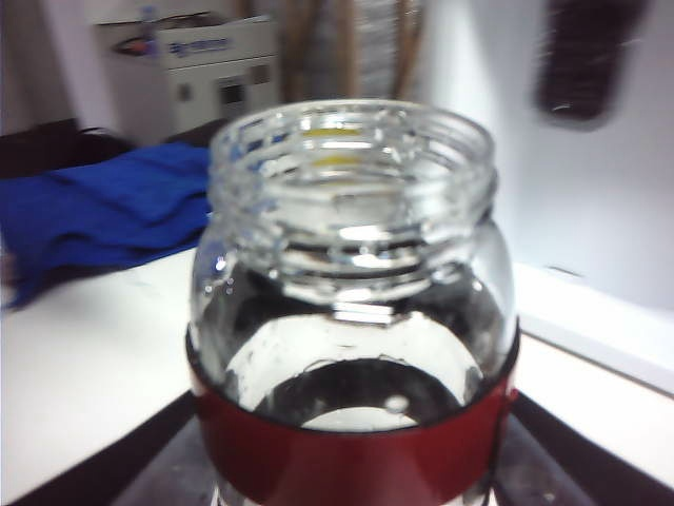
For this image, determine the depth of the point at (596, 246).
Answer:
28.0 centimeters.
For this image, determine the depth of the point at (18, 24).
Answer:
263.6 centimeters.
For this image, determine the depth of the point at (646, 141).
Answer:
23.0 centimeters.
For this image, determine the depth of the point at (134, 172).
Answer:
47.9 centimeters.
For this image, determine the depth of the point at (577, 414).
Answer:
24.1 centimeters.
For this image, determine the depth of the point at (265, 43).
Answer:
173.7 centimeters.
